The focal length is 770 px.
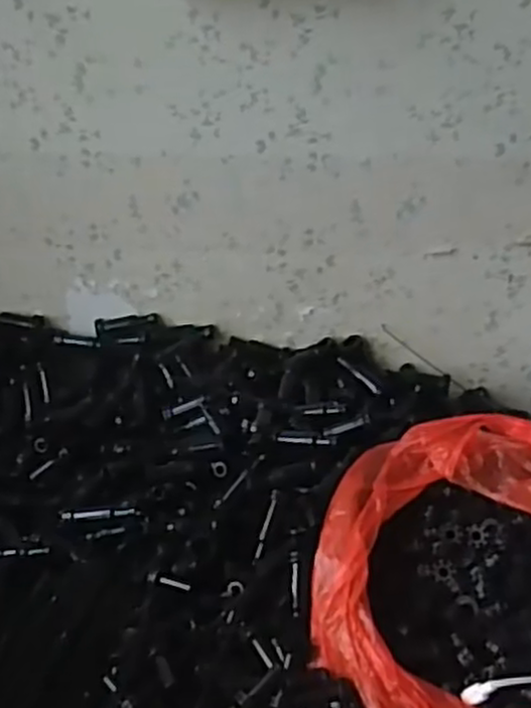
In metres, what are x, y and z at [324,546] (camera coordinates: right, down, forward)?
(0.045, 0.148, 0.583)

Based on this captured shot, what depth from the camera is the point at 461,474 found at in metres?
0.62

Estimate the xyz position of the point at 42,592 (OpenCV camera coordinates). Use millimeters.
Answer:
(-174, 186, 579)

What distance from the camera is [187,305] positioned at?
832 mm

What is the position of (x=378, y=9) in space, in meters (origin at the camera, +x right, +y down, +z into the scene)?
(0.097, -0.300, 0.690)

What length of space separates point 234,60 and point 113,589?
482mm

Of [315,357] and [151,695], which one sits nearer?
[151,695]

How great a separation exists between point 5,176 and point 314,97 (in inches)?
12.61

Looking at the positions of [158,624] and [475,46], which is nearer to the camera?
[158,624]

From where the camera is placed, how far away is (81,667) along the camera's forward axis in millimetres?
529

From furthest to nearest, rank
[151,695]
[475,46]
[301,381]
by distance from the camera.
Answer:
1. [301,381]
2. [475,46]
3. [151,695]

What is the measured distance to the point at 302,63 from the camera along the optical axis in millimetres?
713

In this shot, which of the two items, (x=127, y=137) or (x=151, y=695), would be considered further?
(x=127, y=137)

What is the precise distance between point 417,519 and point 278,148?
1.221 feet

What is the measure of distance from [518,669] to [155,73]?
1.929 feet

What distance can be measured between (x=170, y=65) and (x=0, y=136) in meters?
0.19

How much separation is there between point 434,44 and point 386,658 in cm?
51.8

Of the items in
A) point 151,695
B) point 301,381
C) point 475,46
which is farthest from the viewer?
point 301,381

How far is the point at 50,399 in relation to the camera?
30.74 inches

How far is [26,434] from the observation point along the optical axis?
756 mm

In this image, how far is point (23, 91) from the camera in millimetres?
737

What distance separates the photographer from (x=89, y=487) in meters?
0.69

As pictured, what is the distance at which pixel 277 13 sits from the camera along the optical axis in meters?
0.69
